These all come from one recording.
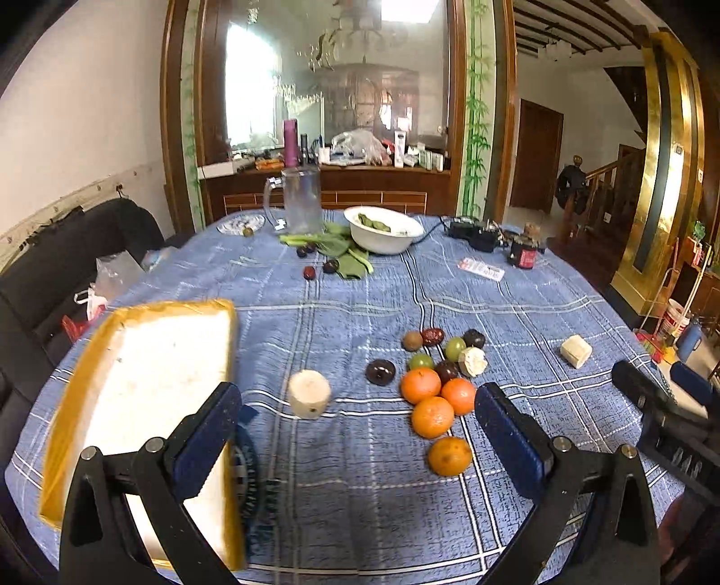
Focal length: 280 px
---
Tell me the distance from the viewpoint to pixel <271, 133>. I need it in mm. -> 1184 millimetres
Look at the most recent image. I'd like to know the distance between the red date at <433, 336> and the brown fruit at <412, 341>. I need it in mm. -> 27 millimetres
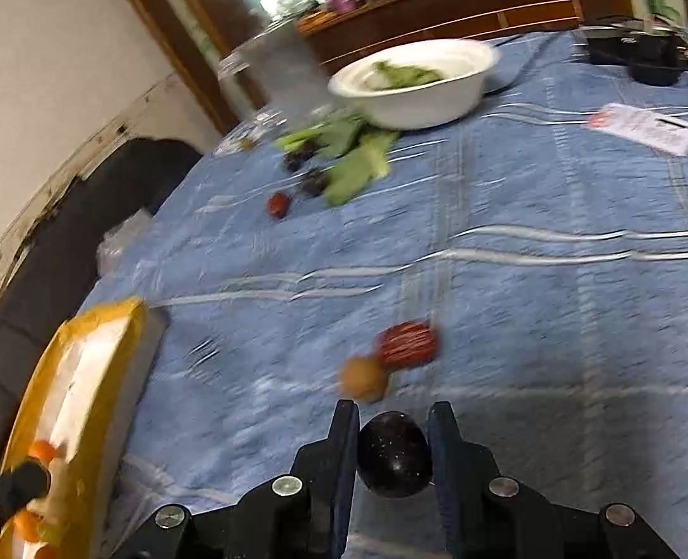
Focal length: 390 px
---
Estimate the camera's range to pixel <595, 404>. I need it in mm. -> 116 millimetres
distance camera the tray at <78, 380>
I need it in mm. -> 340 millimetres
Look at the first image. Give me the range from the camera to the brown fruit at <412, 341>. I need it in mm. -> 290 millimetres
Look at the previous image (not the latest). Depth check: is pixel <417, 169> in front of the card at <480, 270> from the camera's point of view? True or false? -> False
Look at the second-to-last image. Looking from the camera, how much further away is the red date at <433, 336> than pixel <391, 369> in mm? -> 45 millimetres
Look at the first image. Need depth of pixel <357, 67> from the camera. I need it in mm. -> 933 millimetres
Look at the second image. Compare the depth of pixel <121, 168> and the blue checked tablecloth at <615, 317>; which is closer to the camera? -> The blue checked tablecloth at <615, 317>
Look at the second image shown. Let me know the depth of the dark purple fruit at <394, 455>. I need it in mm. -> 103 millimetres
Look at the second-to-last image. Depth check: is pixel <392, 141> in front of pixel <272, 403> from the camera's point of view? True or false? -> False
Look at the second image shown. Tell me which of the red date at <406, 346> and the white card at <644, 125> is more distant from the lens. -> The white card
